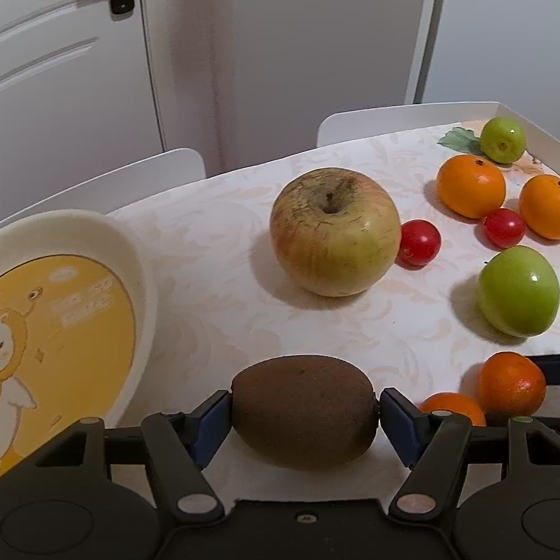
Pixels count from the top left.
### Would a robot that believes the large yellow apple at x=335, y=225 is further left than the green apple at x=517, y=285 in this view be mistaken?
1: no
2: yes
1

### After releasing the green apple at x=517, y=285, which way in the camera image should the wrist move to get to the large yellow apple at x=335, y=225, left or right?
1: right
2: left
2

